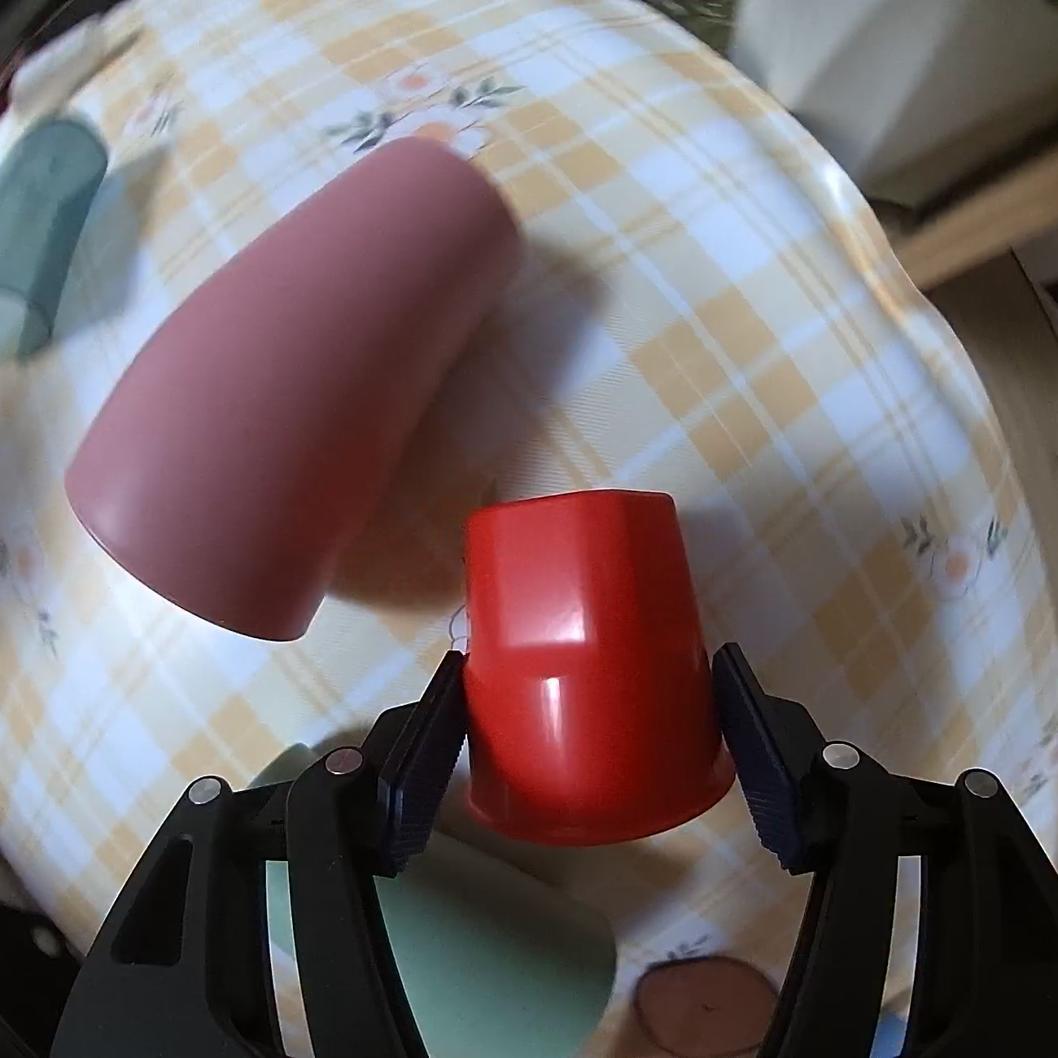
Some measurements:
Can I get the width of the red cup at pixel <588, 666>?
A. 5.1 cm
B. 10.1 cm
A
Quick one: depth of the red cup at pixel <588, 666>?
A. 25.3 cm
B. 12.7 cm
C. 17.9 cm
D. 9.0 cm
D
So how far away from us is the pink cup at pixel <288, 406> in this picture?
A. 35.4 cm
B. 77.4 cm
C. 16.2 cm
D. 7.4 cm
D
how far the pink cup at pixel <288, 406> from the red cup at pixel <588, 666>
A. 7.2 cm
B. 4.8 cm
A
